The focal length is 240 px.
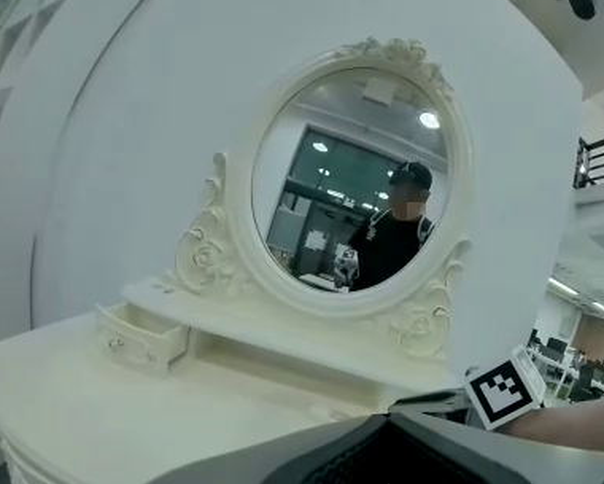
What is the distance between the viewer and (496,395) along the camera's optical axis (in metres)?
0.15

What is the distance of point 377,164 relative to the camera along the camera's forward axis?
1.892 feet

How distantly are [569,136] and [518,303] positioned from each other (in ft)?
2.08

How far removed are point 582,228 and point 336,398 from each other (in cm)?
333.2

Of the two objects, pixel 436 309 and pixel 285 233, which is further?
pixel 285 233

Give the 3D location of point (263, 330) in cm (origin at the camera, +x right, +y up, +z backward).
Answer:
(-8.5, -17.4, -47.9)

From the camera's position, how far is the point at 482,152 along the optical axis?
1.619 feet

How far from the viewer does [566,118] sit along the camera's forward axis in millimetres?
493

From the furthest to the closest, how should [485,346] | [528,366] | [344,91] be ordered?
1. [344,91]
2. [485,346]
3. [528,366]

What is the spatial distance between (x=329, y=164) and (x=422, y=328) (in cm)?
44.9

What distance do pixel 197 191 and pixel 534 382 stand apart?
69.9 centimetres

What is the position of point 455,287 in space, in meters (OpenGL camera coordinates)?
(0.350, -0.094, -0.472)

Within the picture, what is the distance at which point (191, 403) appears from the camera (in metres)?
0.32

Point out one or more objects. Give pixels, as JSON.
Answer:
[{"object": "little drawer", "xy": [142, 336]}]

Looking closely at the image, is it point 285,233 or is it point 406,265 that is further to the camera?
point 285,233

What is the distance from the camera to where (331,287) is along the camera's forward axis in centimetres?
55.3

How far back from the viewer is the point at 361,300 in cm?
50.1

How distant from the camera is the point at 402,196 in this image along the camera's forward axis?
1.817ft
